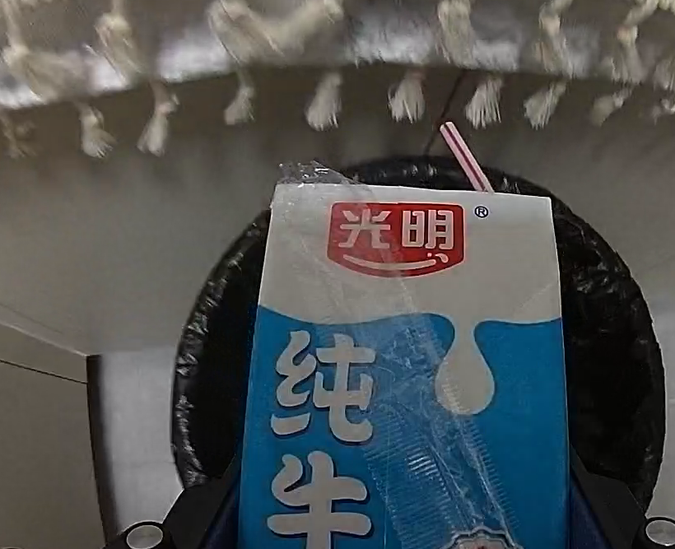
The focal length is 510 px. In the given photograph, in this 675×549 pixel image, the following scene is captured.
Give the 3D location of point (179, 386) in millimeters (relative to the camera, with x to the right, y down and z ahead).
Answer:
(-80, 54, 242)

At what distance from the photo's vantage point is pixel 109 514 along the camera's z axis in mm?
750

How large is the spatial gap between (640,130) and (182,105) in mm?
225

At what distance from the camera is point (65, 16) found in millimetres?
110

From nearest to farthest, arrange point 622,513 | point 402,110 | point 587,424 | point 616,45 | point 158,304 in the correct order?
point 622,513 < point 616,45 < point 402,110 < point 587,424 < point 158,304

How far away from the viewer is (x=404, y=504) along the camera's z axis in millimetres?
85

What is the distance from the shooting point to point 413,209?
11.0 centimetres

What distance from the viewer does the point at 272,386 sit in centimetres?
9.7

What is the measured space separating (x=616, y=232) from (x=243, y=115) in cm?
37.8

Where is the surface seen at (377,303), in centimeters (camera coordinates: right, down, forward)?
(0.8, 0.6, 10.2)

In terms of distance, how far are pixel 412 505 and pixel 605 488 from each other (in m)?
0.04

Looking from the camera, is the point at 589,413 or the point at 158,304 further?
the point at 158,304

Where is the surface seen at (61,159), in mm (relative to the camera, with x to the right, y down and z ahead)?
(-138, -59, 221)

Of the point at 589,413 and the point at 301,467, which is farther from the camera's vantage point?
the point at 589,413

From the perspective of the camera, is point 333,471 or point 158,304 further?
point 158,304

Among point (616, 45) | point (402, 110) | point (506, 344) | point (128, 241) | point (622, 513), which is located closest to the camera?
point (622, 513)

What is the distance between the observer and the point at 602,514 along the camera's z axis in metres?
0.07

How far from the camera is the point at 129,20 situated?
0.392ft

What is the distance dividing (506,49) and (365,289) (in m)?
0.10

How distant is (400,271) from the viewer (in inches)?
4.11

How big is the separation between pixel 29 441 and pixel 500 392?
2.088ft

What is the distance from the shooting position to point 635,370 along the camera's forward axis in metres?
0.27

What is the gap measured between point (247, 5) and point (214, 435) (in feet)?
0.69
